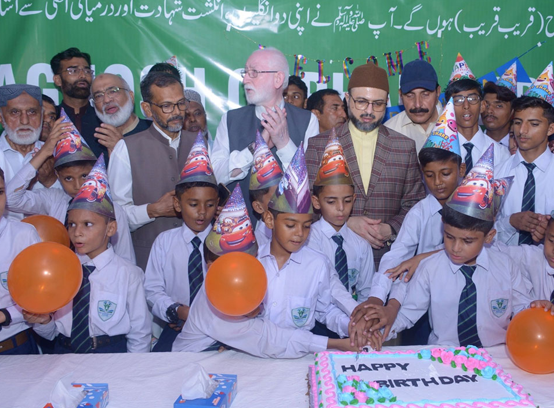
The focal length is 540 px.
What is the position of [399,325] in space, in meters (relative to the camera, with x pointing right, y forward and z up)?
(0.53, 2.32, -0.53)

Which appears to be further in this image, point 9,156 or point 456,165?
point 9,156

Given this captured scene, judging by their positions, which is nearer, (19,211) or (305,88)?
(19,211)

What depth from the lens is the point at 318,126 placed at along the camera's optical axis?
11.0 feet

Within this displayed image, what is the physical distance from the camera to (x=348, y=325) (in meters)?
2.17

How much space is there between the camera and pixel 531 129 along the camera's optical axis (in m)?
2.99

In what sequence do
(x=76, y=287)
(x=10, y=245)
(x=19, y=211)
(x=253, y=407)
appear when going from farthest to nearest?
(x=19, y=211) → (x=10, y=245) → (x=76, y=287) → (x=253, y=407)

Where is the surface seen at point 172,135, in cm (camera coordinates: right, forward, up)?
(-62, 318, 41)

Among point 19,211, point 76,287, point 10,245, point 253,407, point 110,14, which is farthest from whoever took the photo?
point 110,14

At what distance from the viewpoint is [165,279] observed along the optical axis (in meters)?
2.80

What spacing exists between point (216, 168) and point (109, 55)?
185 centimetres

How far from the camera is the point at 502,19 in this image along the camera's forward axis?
172 inches

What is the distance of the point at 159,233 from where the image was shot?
124 inches

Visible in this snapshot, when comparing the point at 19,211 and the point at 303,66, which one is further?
the point at 303,66

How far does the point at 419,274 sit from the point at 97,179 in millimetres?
1506

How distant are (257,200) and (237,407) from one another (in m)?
1.32

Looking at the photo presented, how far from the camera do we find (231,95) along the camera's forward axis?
4.39m

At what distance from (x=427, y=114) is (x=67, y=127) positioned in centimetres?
219

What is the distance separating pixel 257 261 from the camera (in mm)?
1906

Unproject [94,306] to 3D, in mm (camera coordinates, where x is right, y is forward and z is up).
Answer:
(-792, 2317, -444)

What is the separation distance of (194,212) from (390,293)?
1.05 m

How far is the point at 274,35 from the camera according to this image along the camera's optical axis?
435cm

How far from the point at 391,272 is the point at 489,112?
1.88m
